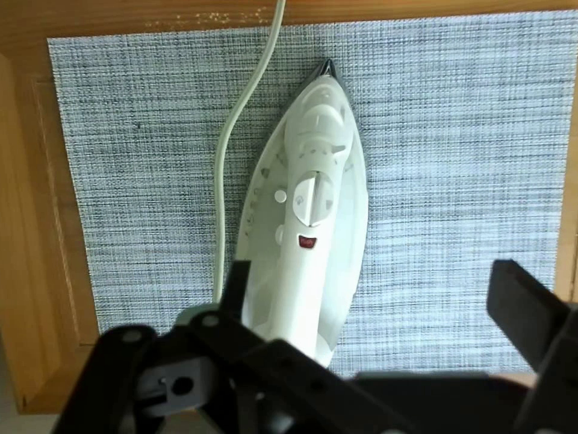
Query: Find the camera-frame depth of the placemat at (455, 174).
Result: around 39.8 centimetres
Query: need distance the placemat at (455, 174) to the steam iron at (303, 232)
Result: around 18.9 centimetres
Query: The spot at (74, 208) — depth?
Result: around 42.0 centimetres
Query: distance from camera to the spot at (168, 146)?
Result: around 40.1 centimetres
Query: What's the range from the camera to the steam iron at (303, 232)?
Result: around 28.1 centimetres
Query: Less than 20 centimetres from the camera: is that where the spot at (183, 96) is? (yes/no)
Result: no
